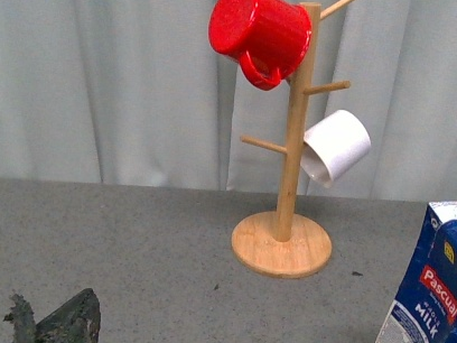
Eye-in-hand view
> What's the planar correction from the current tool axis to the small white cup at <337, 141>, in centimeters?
9.8 cm to the right / 10.2 cm down
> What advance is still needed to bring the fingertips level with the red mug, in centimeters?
32.9 cm
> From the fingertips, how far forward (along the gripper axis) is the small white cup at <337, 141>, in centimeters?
39.7 cm
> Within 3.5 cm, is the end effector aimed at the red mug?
yes
